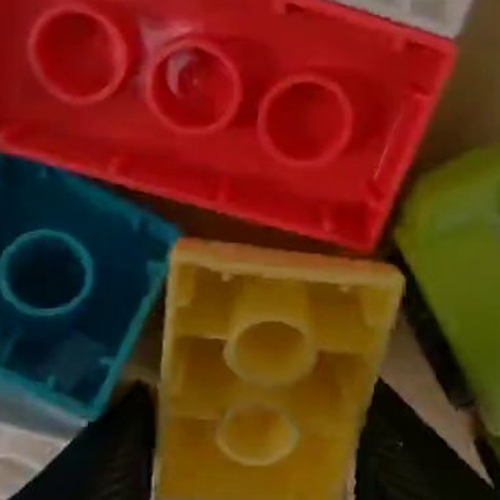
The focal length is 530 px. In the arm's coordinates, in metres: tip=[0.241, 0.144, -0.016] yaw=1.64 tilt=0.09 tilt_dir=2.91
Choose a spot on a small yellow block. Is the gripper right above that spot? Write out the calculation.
Small yellow block: at (260, 361)
Spot straight below the gripper: (255, 407)
Gap right in the image ≈ 0.001 m
Gap up in the image ≈ 0.015 m
Image right, in the arm's axes = (cos(yaw), sin(yaw)) = (cos(1.64), sin(1.64)) = (-0.069, 0.998)
Image up, in the arm's axes = (-sin(yaw), cos(yaw)) = (-0.998, -0.069)
Move = gap right × image right + gap up × image up = 0.001 × (-0.069, 0.998) + 0.015 × (-0.998, -0.069) = (-0.015, 0.000) m
Target = tip + move = (0.241, 0.144) + (-0.015, 0.000) = (0.226, 0.144) m
Distance to move = √((-0.015)² + 0.000²) = 0.015 m
Lined up (within 0.02 m)? 0.015 < 0.02, so yes
